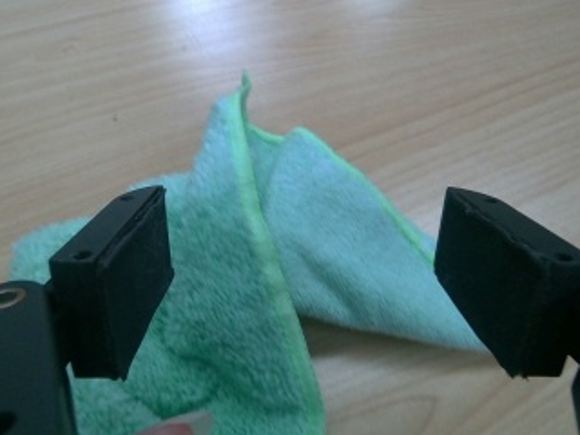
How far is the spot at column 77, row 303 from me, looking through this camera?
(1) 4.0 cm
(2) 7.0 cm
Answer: 2
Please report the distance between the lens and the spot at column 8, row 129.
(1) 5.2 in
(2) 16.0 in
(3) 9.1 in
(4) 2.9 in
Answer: 3
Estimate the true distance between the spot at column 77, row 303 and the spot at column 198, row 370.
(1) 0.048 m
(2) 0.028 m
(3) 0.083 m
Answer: 3
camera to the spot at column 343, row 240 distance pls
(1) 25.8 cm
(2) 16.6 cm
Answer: 2
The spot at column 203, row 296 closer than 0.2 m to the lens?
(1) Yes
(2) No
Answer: 1
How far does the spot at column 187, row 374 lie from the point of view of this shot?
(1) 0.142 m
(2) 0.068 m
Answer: 1
